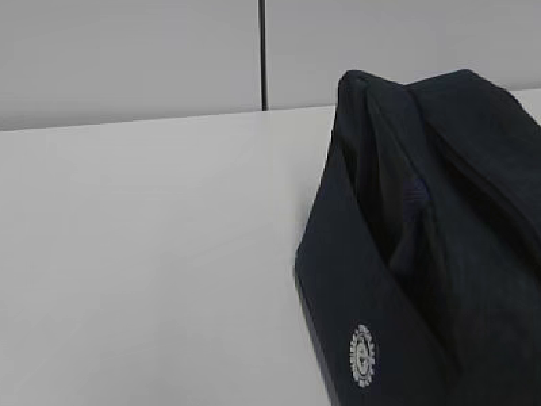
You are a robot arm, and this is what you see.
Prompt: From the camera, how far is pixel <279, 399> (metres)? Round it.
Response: Looks like 0.34 m.

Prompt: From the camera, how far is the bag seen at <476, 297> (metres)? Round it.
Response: Looks like 0.24 m.

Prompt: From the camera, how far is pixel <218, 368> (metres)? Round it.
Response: Looks like 0.36 m.

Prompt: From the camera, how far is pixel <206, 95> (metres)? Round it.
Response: Looks like 0.54 m.

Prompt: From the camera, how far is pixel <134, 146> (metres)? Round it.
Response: Looks like 0.49 m.

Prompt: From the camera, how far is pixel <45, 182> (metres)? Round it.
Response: Looks like 0.47 m.

